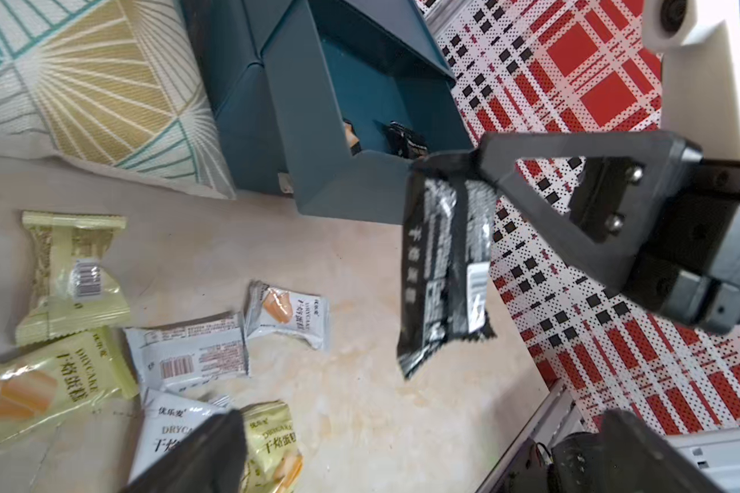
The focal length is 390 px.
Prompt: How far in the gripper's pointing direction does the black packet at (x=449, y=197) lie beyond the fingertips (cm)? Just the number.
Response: 7.7

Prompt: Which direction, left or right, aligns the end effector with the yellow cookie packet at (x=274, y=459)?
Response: left

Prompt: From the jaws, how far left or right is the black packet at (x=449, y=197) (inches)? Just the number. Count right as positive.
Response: 0.5

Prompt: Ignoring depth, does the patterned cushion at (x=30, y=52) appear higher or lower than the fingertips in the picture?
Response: higher

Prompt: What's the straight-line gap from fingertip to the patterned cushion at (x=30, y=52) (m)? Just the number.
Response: 0.273

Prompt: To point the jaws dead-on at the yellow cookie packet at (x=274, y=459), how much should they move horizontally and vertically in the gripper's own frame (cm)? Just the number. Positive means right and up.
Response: (-10.4, -18.3)

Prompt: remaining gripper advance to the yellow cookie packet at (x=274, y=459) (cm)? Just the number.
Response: 11.0

